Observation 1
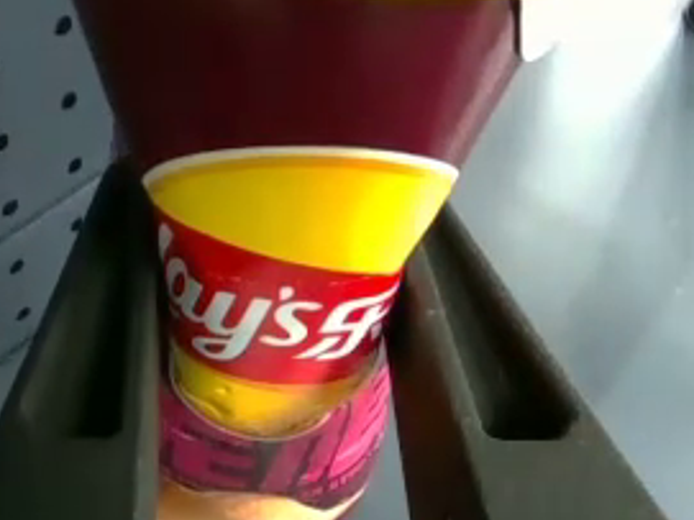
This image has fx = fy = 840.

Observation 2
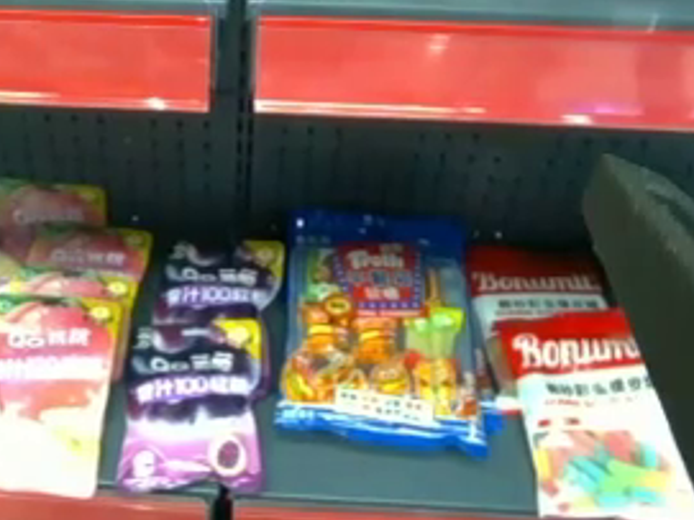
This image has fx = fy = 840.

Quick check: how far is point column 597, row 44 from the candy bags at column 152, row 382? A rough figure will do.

46 centimetres

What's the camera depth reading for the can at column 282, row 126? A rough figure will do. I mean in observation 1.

7 centimetres

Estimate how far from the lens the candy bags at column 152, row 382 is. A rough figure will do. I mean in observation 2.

67 centimetres

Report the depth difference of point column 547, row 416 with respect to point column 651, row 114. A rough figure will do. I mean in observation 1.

-32 centimetres

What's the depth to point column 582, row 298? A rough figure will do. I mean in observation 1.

32 centimetres

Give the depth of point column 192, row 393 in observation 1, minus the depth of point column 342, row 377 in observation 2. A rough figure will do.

-57 centimetres

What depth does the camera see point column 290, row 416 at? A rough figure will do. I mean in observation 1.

11 centimetres

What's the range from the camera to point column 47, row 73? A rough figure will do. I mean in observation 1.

22 centimetres

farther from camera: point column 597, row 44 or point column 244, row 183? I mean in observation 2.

point column 244, row 183

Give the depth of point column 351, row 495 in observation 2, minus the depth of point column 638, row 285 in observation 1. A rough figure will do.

32 centimetres

